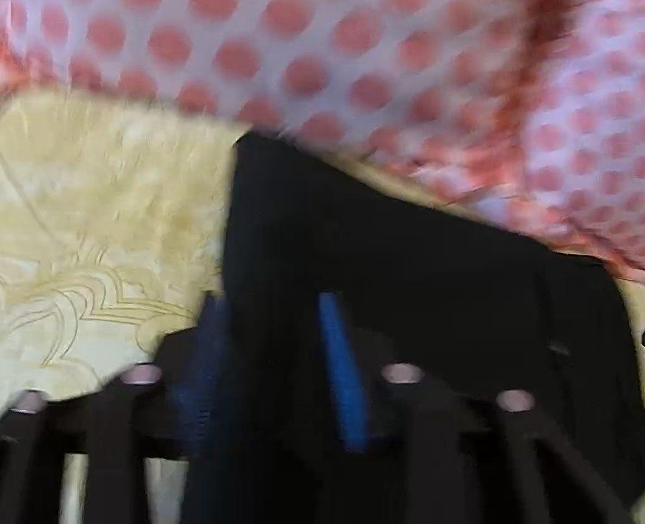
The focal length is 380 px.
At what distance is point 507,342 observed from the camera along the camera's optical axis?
20.7 cm

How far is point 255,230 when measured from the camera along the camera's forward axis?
17.5 centimetres

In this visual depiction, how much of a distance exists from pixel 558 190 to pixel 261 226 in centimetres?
31.0

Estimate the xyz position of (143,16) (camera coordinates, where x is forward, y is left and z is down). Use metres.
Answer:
(0.179, 0.107, -0.149)

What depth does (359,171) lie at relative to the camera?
27.4 cm

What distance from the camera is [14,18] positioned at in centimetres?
16.7

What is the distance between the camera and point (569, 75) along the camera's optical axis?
0.944ft

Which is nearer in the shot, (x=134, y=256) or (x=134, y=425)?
(x=134, y=425)

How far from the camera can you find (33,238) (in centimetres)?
15.6

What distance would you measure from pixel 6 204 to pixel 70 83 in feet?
0.37

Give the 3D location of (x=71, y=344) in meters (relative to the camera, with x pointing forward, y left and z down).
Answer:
(0.142, 0.110, 0.041)

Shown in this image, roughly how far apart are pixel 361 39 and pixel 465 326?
184mm

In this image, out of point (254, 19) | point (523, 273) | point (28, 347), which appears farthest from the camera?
point (523, 273)

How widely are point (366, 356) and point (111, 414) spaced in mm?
59

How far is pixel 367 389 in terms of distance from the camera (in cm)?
8.0

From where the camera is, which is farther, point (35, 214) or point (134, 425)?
point (35, 214)

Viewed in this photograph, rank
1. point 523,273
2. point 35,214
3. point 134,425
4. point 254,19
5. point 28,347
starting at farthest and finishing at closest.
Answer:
point 523,273 > point 254,19 > point 35,214 > point 28,347 > point 134,425

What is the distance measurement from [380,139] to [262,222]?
131 mm

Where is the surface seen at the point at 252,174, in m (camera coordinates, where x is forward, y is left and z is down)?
(0.196, 0.037, -0.046)

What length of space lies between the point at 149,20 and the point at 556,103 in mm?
363

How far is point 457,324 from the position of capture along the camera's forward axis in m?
0.20

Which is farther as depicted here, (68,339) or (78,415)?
(68,339)

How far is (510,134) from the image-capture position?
328mm
